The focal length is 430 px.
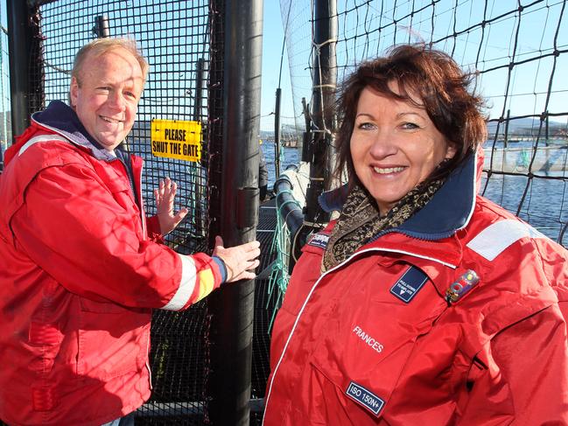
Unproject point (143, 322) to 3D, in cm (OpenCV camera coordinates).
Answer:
(-63, 49, 192)

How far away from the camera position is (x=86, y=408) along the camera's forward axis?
176cm

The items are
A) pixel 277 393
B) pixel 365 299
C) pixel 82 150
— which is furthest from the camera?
pixel 82 150

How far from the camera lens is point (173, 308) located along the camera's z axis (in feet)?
5.91

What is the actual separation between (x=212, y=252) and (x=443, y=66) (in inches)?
53.0

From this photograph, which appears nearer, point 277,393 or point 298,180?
point 277,393

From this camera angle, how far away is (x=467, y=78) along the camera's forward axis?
1.46 metres

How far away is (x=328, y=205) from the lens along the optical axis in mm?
2010

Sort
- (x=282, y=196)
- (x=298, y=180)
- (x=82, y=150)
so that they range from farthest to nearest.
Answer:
(x=298, y=180) > (x=282, y=196) > (x=82, y=150)

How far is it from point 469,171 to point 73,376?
5.37ft

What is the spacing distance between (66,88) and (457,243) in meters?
2.65

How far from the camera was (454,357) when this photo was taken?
42.3 inches

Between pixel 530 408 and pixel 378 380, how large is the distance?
0.36m

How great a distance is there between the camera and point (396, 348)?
1.14m

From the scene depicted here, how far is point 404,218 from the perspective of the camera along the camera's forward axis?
4.59 ft

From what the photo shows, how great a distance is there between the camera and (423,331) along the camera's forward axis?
1111mm

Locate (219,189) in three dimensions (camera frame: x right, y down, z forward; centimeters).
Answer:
(-32, -12, 211)

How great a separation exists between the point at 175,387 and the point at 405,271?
2.57 metres

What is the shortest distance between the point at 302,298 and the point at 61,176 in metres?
0.99

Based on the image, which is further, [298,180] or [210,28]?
[298,180]

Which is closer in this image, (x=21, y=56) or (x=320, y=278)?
(x=320, y=278)

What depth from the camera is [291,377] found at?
55.8 inches

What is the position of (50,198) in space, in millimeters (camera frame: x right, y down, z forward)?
(-836, -53, 1537)
